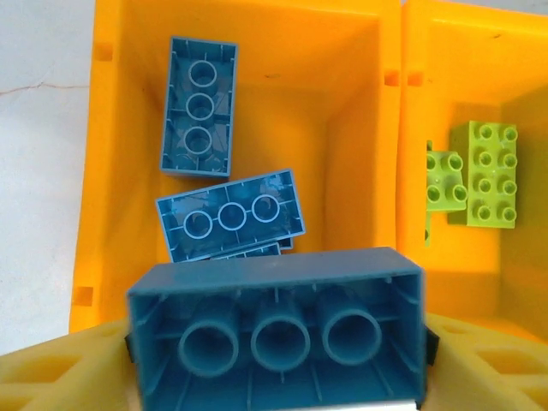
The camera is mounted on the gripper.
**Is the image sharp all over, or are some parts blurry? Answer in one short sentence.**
The closest parts at the bottom are blurry, while the things inside the bins look sharper.

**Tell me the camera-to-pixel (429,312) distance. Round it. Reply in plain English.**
In camera coordinates, pixel (429,312) has a depth of 21 cm.

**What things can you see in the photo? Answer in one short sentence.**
There are blue and lime green toy bricks, orange bins, yellow gripper fingers and a pale surface.

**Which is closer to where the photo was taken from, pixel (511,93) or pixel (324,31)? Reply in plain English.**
Between pixel (511,93) and pixel (324,31), the lens is nearest to pixel (324,31).

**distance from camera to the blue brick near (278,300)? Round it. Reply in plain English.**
Along the camera's viewing axis, the blue brick near (278,300) is 8 cm out.

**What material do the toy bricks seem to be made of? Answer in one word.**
Plastic

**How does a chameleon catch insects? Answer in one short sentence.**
It shoots out its long, sticky tongue to grab them.

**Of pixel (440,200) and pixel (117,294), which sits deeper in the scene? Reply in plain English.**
Between pixel (440,200) and pixel (117,294), the greater distance from the camera belongs to pixel (440,200).

